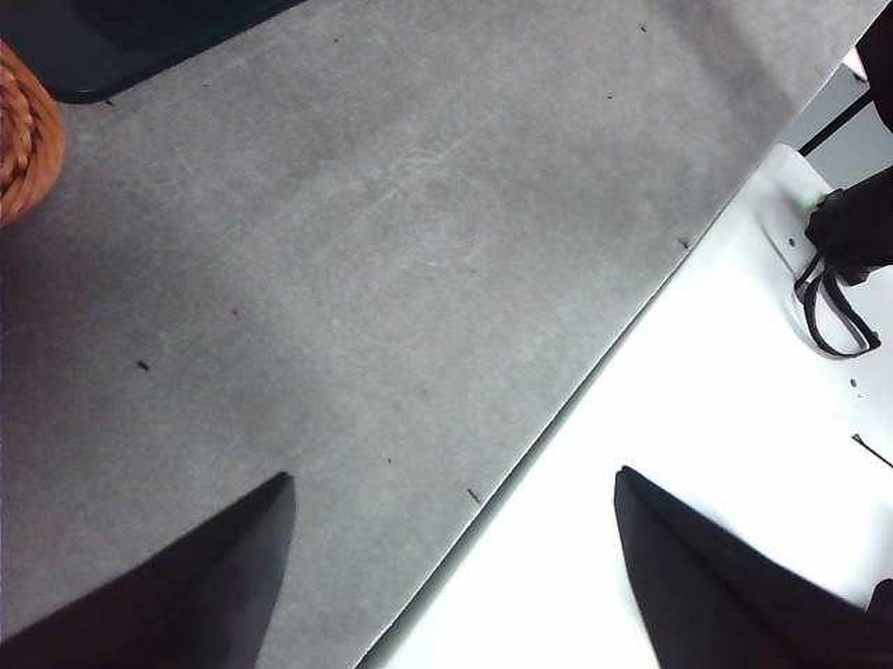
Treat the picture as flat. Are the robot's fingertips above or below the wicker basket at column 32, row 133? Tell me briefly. The robot's fingertips appear below the wicker basket at column 32, row 133 in the picture.
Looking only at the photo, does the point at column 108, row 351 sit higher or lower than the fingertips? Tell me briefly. The point at column 108, row 351 is higher in the photo.
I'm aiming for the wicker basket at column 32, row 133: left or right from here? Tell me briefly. Looks like left.
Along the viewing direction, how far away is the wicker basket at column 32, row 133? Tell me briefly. Around 21.1 centimetres.
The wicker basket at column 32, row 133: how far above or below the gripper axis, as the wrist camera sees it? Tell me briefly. Should be 6.0 centimetres up.
